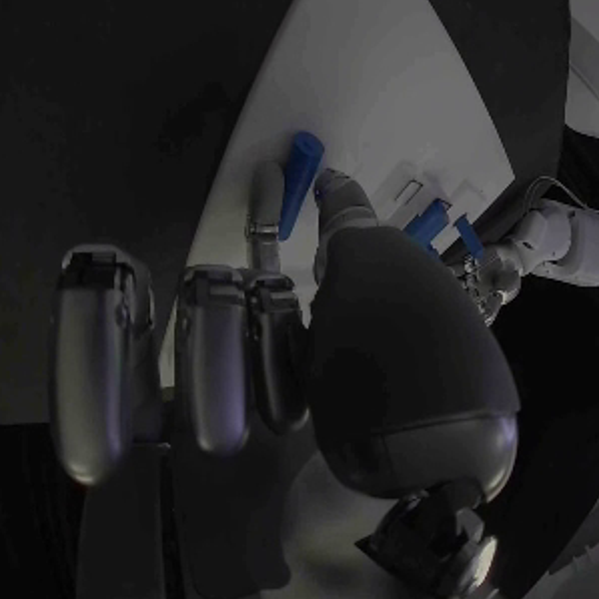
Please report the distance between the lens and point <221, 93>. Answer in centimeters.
Estimated at 9.2 centimetres.
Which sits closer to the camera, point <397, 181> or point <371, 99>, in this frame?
Point <371, 99>, by the look of it.
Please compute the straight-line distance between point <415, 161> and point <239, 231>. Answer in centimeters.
I get 13.0 centimetres.
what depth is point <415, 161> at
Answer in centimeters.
Roughly 17.3 centimetres from the viewpoint.
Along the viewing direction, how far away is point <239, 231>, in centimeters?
That's 15.8 centimetres.
